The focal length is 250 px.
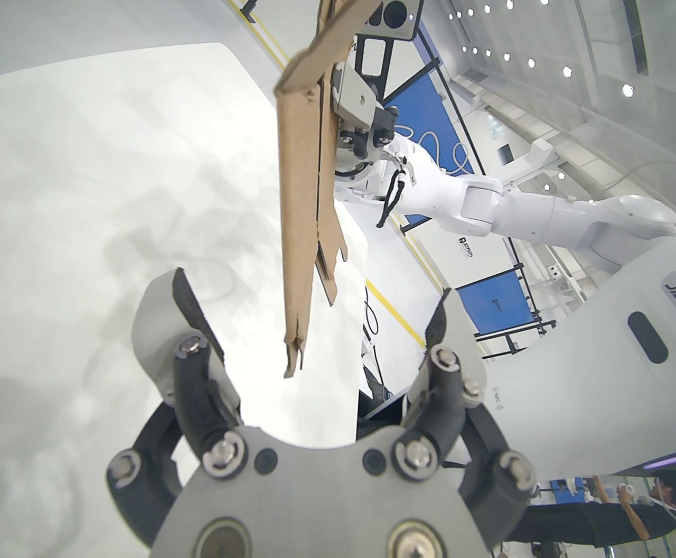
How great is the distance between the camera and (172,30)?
132.5 cm

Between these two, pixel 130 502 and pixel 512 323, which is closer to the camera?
pixel 130 502

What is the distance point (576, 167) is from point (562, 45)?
1876 millimetres

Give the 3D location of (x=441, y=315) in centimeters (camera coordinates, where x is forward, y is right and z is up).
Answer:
(10.5, 5.0, -1.3)

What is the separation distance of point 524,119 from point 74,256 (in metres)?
6.775

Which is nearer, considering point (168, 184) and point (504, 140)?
point (168, 184)

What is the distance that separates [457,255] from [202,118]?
366.9 centimetres

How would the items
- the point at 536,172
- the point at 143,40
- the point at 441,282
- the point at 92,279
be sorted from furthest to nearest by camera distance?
the point at 536,172 > the point at 441,282 > the point at 143,40 > the point at 92,279

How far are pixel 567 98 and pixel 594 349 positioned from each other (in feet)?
20.216

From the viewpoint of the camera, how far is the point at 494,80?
495.0 centimetres

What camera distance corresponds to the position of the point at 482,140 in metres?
4.936

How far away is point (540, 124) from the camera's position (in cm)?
437.5

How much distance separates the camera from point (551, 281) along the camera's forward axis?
384.2 centimetres

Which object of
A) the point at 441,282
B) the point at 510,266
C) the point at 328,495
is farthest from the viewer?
the point at 441,282

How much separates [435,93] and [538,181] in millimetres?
3591

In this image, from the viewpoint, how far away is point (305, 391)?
1.165 ft

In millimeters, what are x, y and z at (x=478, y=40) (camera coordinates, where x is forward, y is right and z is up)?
(4845, 3250, 5069)

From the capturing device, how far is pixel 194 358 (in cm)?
8.1

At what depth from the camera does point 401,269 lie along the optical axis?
285.7 centimetres

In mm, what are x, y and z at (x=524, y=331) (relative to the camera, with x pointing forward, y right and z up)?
(3023, 2488, -597)

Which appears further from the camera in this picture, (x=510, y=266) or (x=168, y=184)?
(x=510, y=266)

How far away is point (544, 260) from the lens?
12.887ft

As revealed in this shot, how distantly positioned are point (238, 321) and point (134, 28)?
5.677 feet
